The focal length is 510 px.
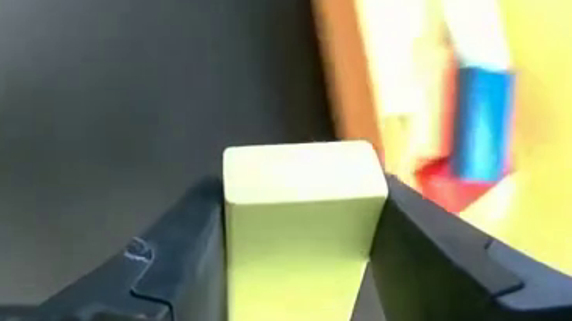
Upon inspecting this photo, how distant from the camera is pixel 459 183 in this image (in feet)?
0.931

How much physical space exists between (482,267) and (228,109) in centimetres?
16.9

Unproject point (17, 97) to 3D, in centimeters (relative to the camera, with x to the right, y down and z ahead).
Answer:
(-10.1, -2.4, 18.6)

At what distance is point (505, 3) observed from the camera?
28.4 cm

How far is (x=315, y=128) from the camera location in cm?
25.1

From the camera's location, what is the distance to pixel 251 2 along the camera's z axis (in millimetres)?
228

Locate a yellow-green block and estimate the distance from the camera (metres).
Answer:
(298, 239), 0.095 metres

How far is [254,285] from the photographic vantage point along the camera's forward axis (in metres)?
0.103

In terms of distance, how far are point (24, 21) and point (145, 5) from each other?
0.155 ft

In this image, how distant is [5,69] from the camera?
18.3 cm

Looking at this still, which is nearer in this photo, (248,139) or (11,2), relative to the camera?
(11,2)

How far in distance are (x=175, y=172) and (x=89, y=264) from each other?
0.050 metres

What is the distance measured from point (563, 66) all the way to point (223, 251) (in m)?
0.267

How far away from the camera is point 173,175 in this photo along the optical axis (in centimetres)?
21.9

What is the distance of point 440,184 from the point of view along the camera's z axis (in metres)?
0.281

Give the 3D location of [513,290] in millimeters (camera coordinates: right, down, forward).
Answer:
(28, 16, 66)

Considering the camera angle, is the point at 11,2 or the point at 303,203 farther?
the point at 11,2

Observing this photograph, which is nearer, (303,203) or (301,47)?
(303,203)
